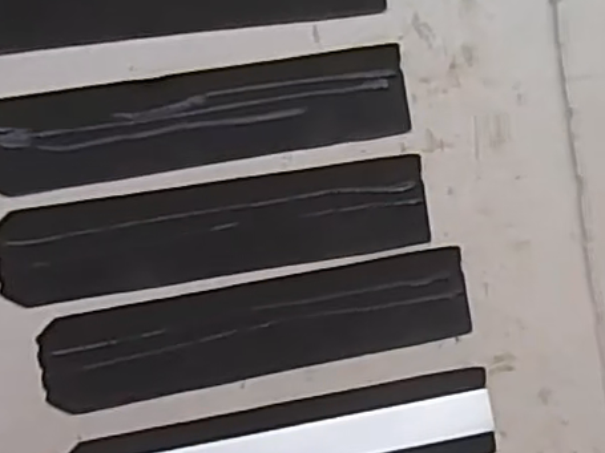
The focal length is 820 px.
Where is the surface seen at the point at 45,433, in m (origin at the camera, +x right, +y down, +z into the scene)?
(-0.081, 0.068, 0.290)

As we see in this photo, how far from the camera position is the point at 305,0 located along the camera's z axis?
0.980 ft

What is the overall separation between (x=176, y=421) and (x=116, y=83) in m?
0.116

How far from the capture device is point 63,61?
0.982ft

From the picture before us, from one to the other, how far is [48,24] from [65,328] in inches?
4.01

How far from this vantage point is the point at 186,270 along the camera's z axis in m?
0.289

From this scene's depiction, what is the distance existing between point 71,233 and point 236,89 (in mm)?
72

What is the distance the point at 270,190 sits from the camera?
292mm

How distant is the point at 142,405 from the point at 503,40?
178 mm

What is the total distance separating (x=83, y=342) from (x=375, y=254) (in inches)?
3.93

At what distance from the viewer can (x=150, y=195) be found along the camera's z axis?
0.291 metres

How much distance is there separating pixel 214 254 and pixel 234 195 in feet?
0.069

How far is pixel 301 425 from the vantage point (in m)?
0.286

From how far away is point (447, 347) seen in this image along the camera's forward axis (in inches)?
11.21

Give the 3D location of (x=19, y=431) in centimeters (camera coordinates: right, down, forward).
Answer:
(-8.9, 6.7, 29.2)

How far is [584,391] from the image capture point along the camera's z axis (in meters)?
0.280

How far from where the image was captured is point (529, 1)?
0.292 metres

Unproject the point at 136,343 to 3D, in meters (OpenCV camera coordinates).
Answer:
(-0.053, 0.039, 0.290)
